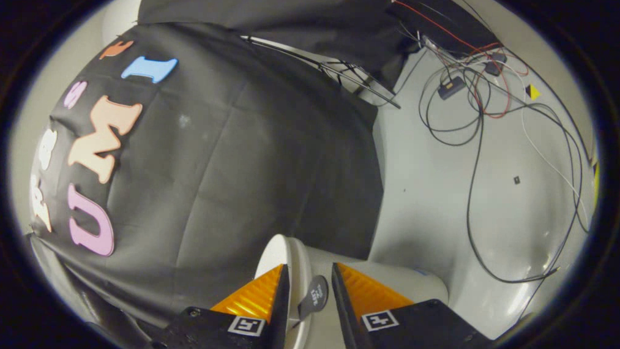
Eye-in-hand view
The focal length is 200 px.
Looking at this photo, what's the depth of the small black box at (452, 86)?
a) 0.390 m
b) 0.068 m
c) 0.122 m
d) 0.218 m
a)
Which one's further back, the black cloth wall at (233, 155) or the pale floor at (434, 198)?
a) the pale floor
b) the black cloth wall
b)
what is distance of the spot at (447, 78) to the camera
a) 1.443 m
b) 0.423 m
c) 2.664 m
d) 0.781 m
b)
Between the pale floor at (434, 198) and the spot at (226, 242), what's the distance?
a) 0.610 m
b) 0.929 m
a)
